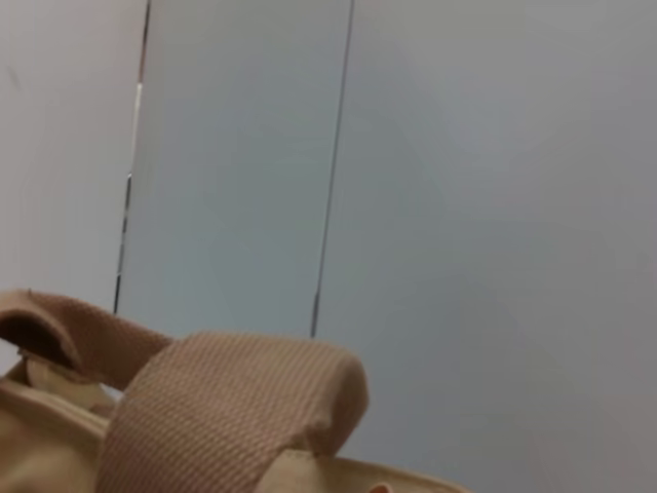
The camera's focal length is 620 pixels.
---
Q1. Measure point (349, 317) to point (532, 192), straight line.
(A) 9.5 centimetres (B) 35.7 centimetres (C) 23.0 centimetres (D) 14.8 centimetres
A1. (C) 23.0 centimetres

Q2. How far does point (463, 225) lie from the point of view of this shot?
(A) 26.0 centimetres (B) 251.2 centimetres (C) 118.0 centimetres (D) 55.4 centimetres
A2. (D) 55.4 centimetres

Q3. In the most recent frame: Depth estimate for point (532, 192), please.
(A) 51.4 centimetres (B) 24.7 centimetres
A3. (A) 51.4 centimetres

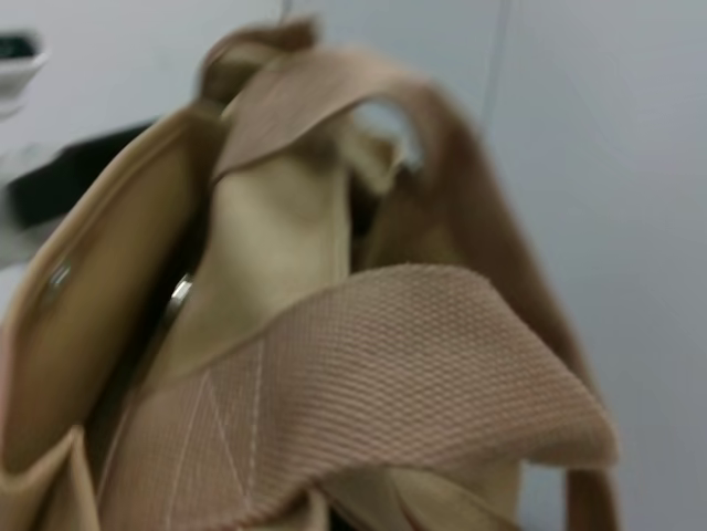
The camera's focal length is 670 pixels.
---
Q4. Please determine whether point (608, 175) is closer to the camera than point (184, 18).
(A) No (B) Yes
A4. (B) Yes

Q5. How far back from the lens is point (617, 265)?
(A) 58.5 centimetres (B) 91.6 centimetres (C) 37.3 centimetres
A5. (A) 58.5 centimetres

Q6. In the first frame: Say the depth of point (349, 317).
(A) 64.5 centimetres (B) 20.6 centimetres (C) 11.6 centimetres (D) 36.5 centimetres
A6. (A) 64.5 centimetres

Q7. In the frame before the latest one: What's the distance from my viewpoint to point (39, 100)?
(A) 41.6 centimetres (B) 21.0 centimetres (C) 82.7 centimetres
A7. (C) 82.7 centimetres

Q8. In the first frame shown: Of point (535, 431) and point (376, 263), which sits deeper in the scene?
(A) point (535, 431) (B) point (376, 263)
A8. (B) point (376, 263)

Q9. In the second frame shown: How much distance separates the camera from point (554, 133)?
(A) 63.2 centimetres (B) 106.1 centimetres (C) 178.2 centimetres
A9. (A) 63.2 centimetres

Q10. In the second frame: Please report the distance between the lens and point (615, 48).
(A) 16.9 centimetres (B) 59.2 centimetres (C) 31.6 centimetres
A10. (B) 59.2 centimetres

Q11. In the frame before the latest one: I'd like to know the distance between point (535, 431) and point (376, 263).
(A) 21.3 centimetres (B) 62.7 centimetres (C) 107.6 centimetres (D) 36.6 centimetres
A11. (A) 21.3 centimetres

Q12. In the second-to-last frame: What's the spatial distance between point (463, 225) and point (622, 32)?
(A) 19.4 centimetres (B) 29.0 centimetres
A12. (A) 19.4 centimetres

